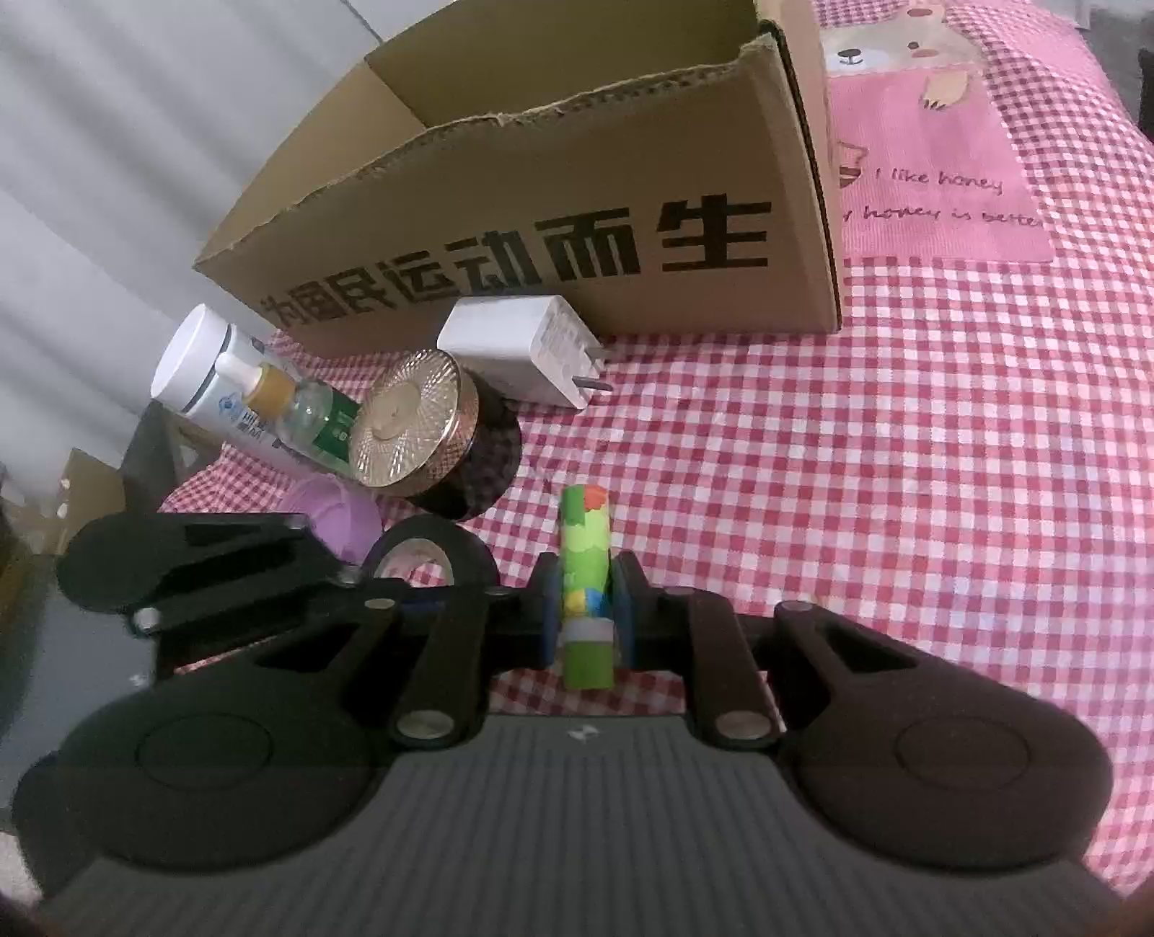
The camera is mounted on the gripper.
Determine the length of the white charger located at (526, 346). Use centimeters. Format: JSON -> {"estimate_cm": 6.1}
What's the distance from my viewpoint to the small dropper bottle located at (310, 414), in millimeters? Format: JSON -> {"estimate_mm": 197}
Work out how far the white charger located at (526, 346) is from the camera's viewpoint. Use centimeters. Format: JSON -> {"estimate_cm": 17.1}
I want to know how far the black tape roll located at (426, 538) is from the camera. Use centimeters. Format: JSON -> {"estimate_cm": 19.3}
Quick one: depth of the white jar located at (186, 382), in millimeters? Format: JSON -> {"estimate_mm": 187}
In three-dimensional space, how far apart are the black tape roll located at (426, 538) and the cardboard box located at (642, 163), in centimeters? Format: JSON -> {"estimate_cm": 14.7}
